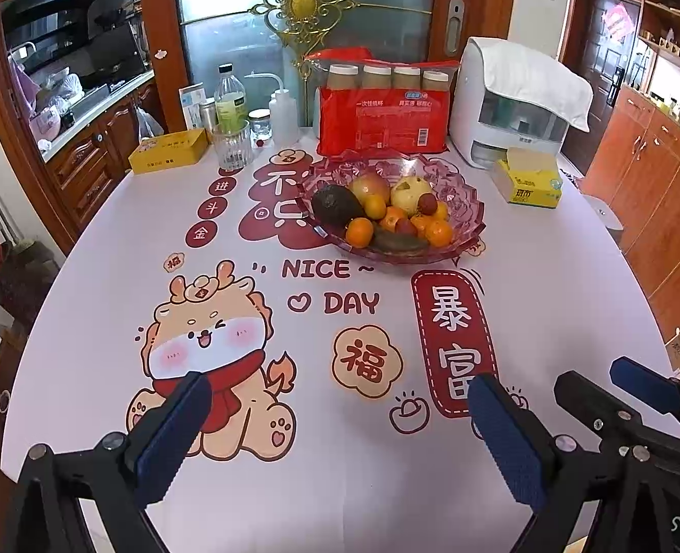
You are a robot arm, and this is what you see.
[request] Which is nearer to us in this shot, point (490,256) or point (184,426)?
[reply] Point (184,426)
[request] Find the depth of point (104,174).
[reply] 125.6cm
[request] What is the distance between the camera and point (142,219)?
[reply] 50.1cm
